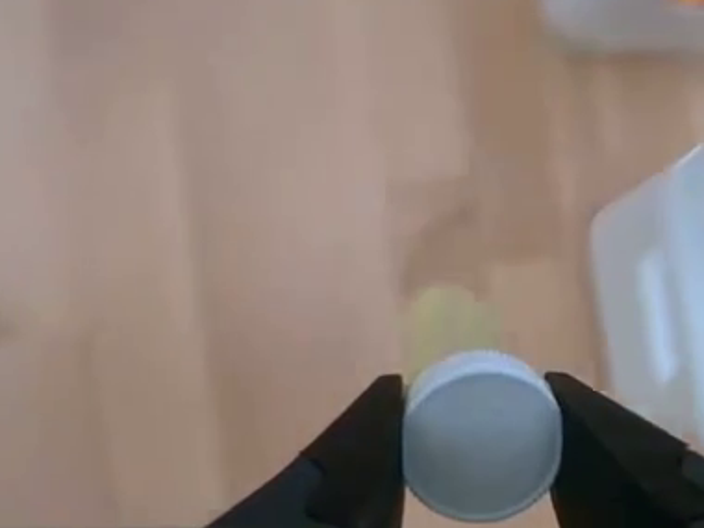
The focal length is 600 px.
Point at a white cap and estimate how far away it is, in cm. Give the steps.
Position in the image: (482, 423)
Edge pixels: (481, 351), (481, 521)
Apparent size = 521 - 351 = 170 px
Real size ≈ 2.7 cm
Depth = focal length × real size / apparent size = 600 × 2.7 / 170 = 9.5 cm
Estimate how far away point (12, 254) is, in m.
0.259
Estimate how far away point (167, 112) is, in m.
0.280
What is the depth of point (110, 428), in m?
0.263
